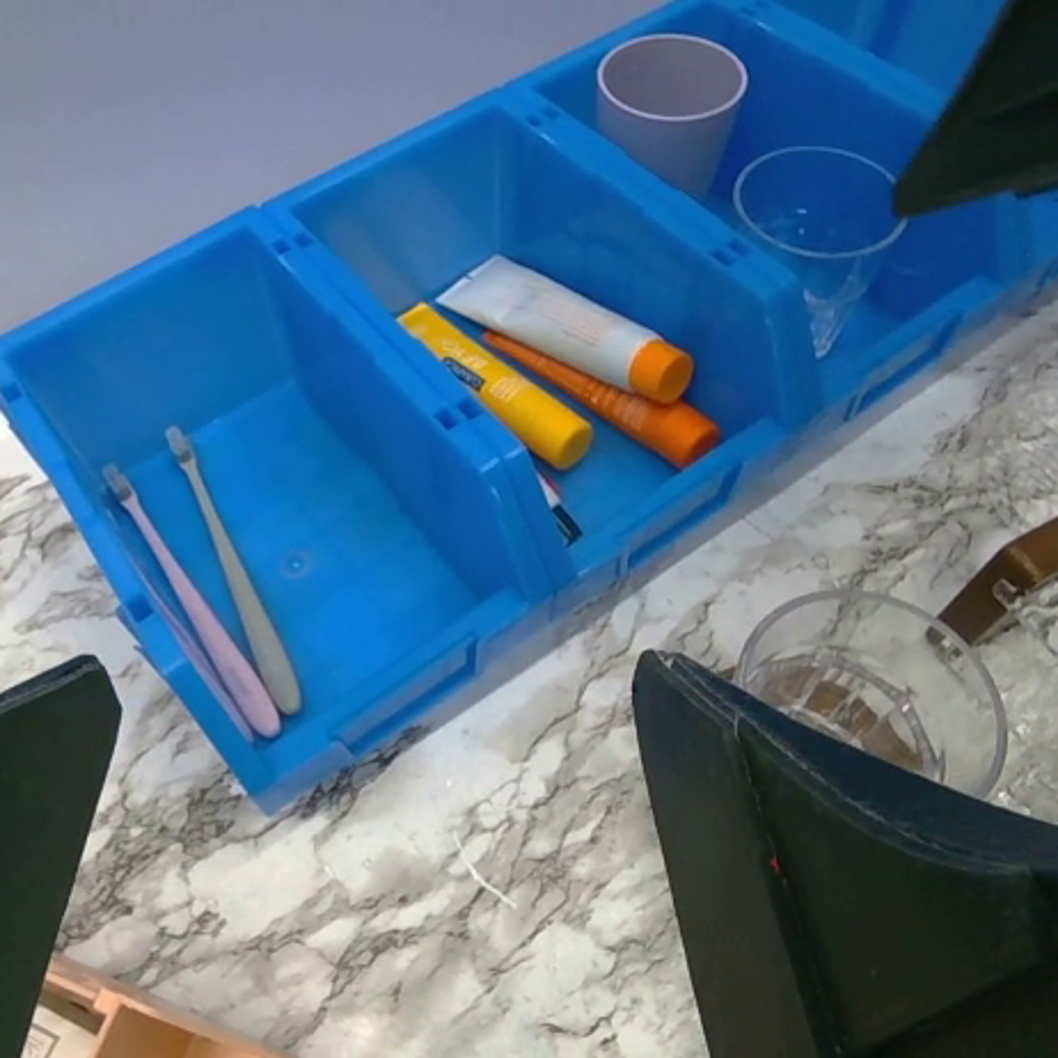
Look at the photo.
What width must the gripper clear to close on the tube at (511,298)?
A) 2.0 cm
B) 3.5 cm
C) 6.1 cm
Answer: B
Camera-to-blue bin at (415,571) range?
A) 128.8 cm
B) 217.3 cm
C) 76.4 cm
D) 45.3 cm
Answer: D
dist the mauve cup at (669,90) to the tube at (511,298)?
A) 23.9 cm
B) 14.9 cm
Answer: B
